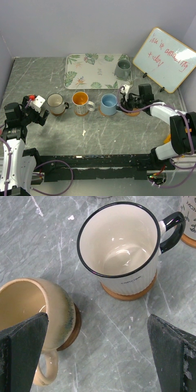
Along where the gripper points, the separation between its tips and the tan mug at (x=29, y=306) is 72 mm.
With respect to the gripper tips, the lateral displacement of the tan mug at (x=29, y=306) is 107 mm left.
